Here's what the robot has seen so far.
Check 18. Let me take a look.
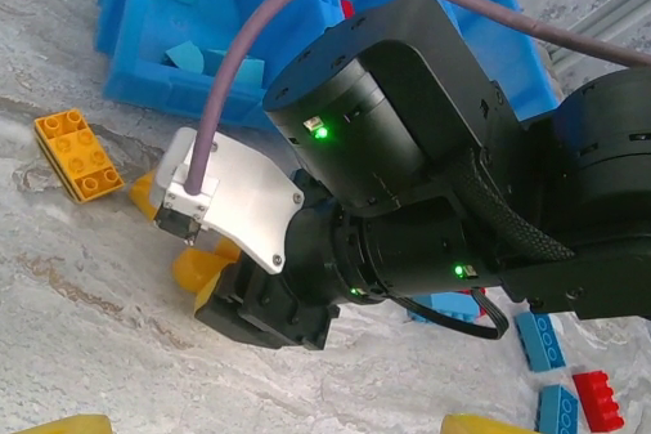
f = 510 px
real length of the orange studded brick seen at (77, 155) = 2.5 inches
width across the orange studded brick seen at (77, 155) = 1.4 inches
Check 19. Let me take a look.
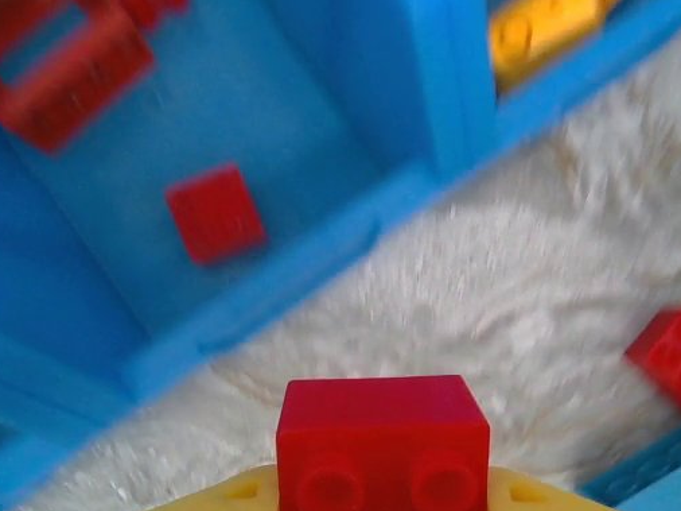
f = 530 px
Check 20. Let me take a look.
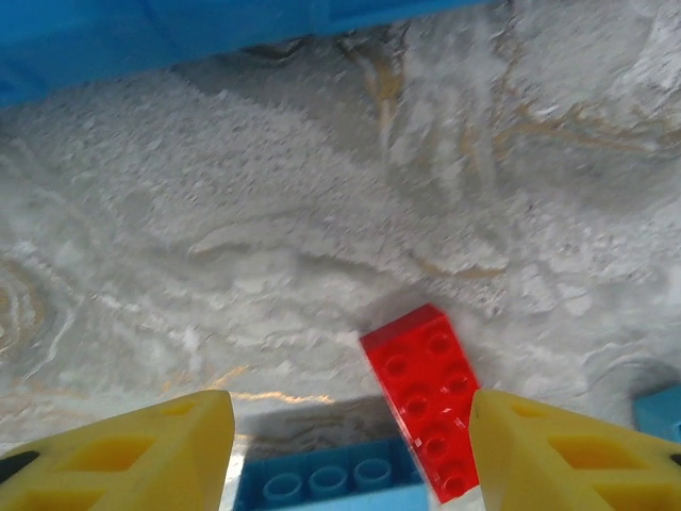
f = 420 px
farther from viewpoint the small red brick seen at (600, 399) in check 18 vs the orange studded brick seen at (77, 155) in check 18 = the small red brick
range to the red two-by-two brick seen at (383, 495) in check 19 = 3.1 inches
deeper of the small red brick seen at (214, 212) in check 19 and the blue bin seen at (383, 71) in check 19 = the small red brick
